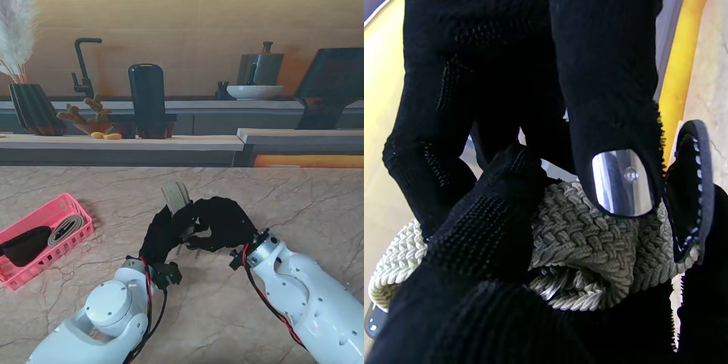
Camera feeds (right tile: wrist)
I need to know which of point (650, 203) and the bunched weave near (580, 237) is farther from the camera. The bunched weave near (580, 237).
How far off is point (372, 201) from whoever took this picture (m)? 0.432 metres.
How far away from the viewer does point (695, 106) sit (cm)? 52.3 centimetres.
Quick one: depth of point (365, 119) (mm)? 477 millimetres.
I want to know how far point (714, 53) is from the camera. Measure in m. 0.509 metres.
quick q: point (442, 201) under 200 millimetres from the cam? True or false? True.
